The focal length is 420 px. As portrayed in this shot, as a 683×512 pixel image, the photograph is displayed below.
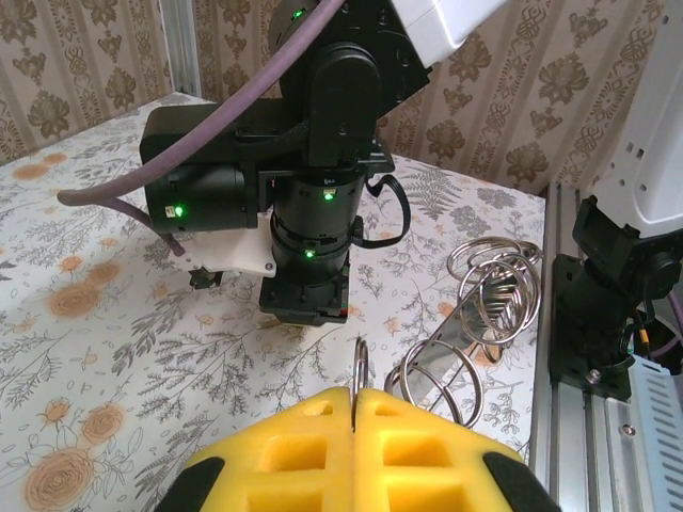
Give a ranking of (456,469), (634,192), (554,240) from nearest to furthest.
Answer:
1. (456,469)
2. (634,192)
3. (554,240)

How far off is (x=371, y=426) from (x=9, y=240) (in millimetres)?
533

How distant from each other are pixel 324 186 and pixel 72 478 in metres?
0.267

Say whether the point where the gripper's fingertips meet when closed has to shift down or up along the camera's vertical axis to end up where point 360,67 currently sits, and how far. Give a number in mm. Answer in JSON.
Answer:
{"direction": "up", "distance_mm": 117}

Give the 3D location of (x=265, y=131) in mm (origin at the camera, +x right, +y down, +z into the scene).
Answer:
(-42, -65, 217)

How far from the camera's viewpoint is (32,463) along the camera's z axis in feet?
0.948

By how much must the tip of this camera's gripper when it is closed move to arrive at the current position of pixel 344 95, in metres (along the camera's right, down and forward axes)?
(-0.002, -0.108, 0.097)

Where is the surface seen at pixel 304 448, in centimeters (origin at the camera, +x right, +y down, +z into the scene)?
(-0.7, 3.4, 7.2)

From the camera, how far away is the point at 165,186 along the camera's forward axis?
0.715 ft

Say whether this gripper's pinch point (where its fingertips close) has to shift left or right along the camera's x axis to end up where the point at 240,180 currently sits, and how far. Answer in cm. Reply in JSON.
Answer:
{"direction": "left", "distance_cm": 5.9}

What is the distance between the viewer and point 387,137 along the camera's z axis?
2.506 feet

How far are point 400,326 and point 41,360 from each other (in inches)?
12.70

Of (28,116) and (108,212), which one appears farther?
(28,116)

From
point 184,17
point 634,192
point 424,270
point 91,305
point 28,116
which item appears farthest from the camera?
point 184,17

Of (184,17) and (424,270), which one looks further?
(184,17)

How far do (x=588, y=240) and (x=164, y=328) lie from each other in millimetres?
407

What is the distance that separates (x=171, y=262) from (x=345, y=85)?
33.6 centimetres

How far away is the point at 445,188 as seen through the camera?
0.639 meters

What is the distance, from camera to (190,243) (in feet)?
0.989

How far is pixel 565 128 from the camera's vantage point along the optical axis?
63.8 cm

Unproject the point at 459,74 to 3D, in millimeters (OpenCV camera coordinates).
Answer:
(180, -288, 653)

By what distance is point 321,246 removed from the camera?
0.914 feet

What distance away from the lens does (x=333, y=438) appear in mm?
69

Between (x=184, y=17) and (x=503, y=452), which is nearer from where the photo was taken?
(x=503, y=452)

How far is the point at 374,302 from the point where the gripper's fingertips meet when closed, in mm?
351

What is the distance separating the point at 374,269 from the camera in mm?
482

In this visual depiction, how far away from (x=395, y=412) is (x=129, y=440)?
1.003 ft
